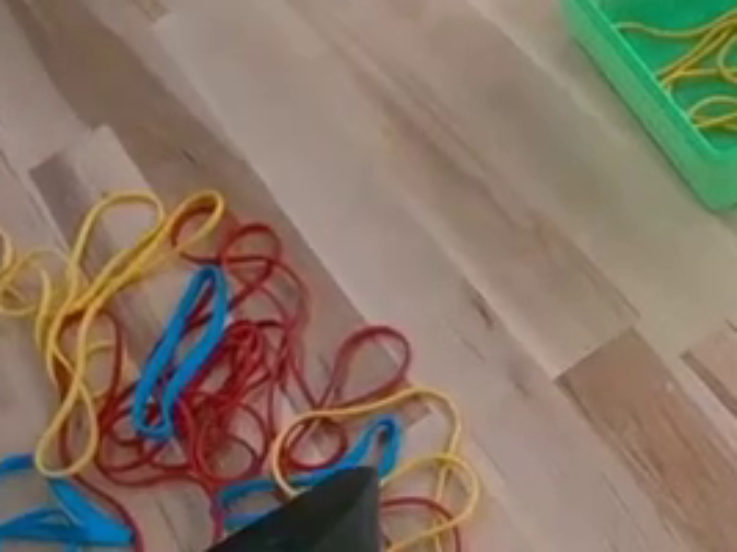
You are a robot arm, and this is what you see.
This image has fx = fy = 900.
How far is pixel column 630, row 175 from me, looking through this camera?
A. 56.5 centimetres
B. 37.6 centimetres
B

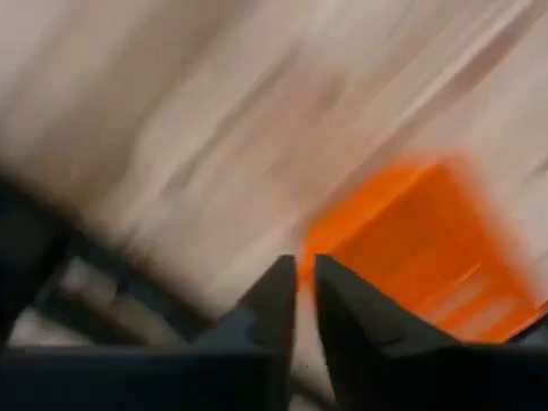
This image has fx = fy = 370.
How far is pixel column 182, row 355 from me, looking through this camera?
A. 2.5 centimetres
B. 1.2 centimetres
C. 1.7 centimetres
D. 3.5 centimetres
D

